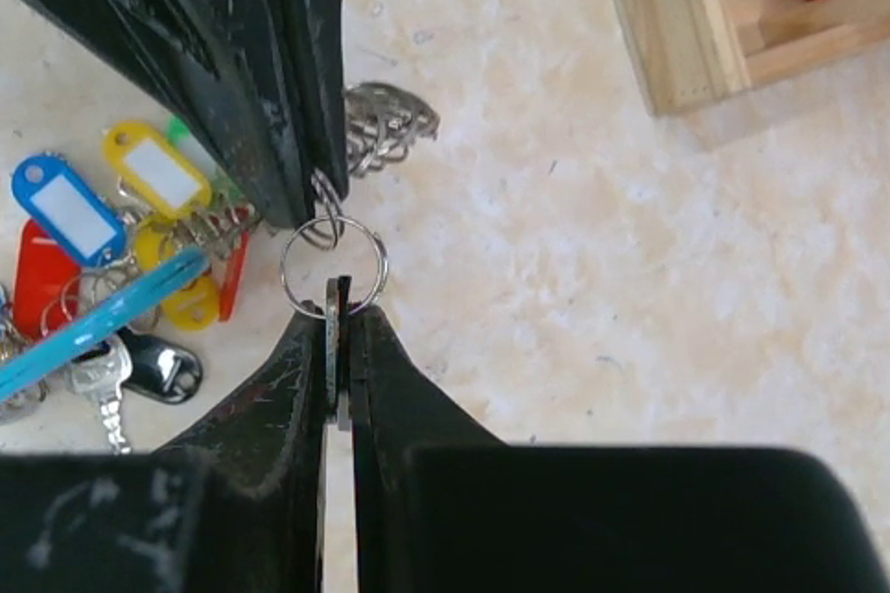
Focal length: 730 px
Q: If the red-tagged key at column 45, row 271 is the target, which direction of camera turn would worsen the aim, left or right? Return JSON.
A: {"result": "right"}
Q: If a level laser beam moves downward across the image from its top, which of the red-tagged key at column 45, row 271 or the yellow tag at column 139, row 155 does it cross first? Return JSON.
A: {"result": "the yellow tag"}
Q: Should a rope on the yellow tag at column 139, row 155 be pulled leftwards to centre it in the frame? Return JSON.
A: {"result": "no"}
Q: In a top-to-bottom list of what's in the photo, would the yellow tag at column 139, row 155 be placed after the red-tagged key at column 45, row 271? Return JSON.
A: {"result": "no"}
